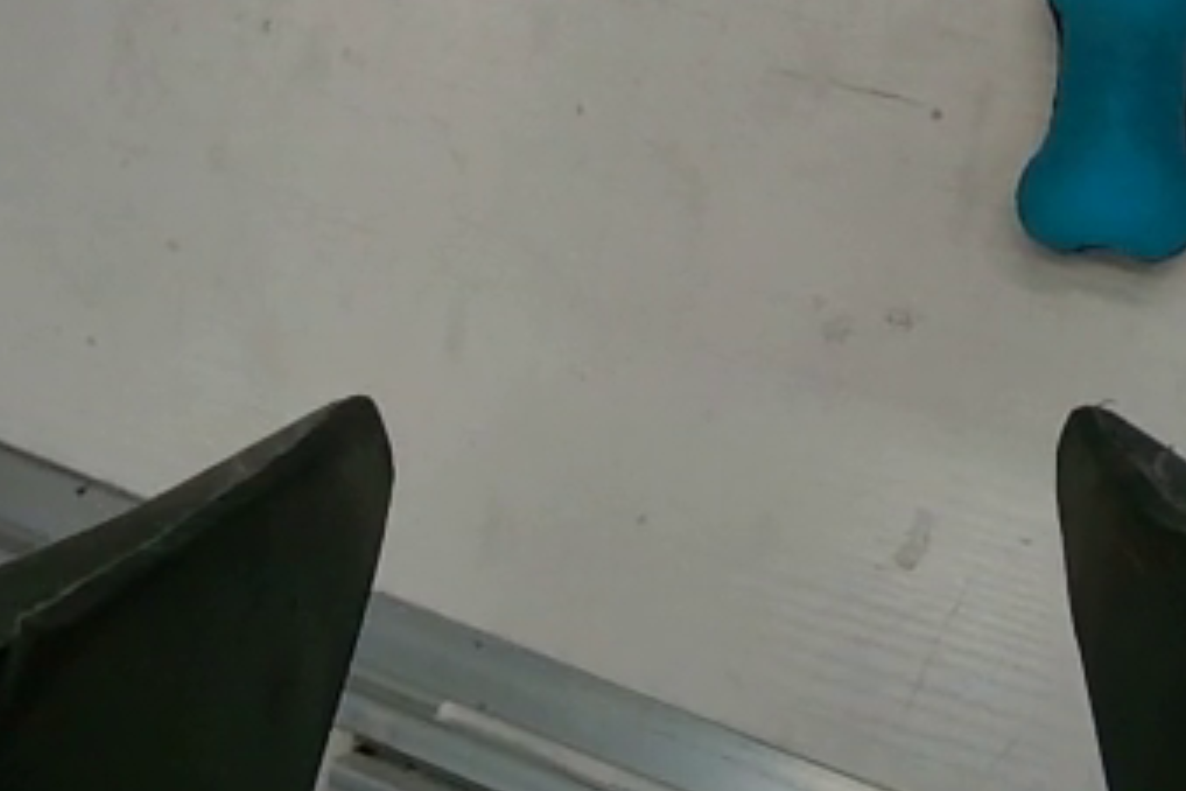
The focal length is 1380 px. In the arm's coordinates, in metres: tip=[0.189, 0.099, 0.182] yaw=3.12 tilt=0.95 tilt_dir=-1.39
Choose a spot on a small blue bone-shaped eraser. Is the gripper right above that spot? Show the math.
Small blue bone-shaped eraser: pixel (1124, 78)
Where the gripper would land: (966, 375)
Error right in the image ≈ 0.037 m
Error up in the image ≈ 0.063 m
Image right, in the arm's axes = (cos(yaw), sin(yaw)) = (cos(3.12), sin(3.12)) = (-1.000, 0.022)
Image up, in the arm's axes = (-sin(yaw), cos(yaw)) = (-0.022, -1.000)
Move = error right × image right + error up × image up = 0.037 × (-1.000, 0.022) + 0.063 × (-0.022, -1.000) = (-0.038, -0.062) m
Target = tip + move = (0.189, 0.099) + (-0.038, -0.062) = (0.151, 0.037) m
Length of the move = √((-0.038)² + (-0.062)²) = 0.073 m
Lined up (within 0.02 m)? 0.073 ≥ 0.02, so no
